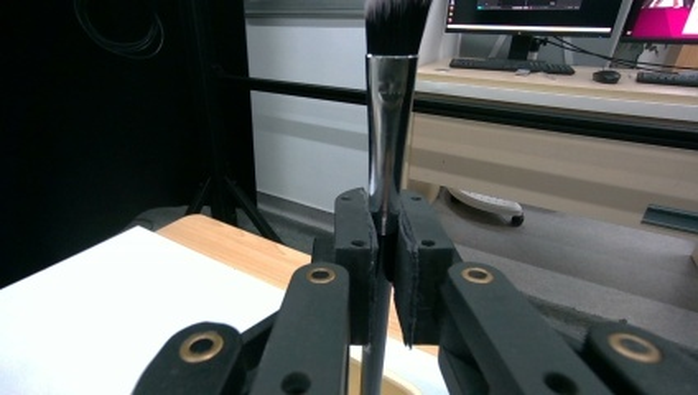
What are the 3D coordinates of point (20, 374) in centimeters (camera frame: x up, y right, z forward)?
(-15.6, -28.9, 31.5)

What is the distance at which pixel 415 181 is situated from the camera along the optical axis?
5.164ft

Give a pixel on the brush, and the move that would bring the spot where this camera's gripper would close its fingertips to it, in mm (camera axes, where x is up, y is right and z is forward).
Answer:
[389,91], offset (32, 0, -31)

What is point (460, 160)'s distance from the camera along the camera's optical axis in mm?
1346

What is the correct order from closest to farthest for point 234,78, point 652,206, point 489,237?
point 652,206
point 234,78
point 489,237

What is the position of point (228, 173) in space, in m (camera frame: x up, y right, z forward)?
(0.106, -0.515, 1.539)

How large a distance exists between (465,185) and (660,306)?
81.3cm

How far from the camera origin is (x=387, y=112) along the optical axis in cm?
8.3

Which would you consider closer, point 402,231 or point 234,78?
point 402,231

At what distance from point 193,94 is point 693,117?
155.2 centimetres

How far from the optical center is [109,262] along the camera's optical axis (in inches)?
18.04

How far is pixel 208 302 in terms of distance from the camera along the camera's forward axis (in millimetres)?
399

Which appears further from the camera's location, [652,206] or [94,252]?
[652,206]

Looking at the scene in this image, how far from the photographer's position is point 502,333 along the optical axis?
56mm

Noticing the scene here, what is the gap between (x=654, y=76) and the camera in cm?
111.7

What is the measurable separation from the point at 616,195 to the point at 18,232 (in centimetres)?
186.5

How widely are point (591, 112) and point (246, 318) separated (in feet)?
3.452

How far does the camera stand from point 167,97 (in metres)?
1.380
